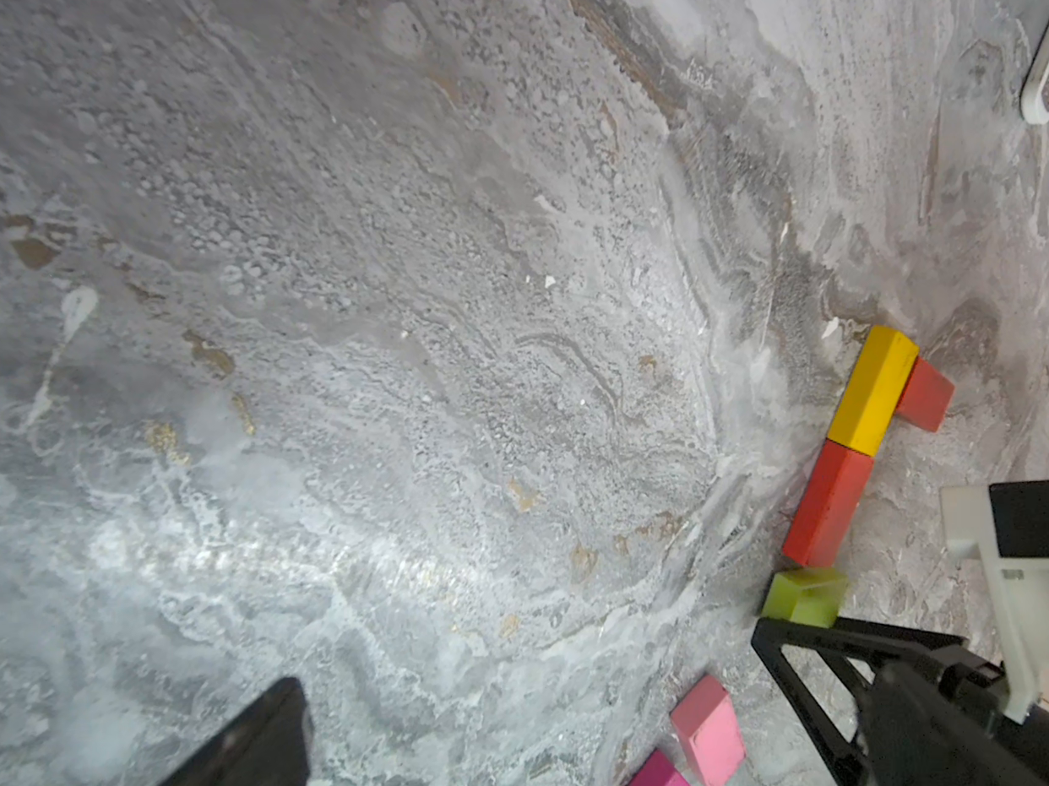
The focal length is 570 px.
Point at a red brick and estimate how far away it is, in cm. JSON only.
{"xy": [839, 478], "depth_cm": 28.4}
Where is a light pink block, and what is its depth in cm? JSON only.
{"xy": [703, 717], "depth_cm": 27.0}
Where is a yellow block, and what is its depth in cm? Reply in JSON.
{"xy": [889, 355], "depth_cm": 28.1}
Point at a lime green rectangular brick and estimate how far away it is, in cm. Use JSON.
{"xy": [805, 590], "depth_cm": 28.5}
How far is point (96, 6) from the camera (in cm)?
10.2
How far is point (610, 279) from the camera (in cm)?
18.4
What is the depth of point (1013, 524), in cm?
23.7
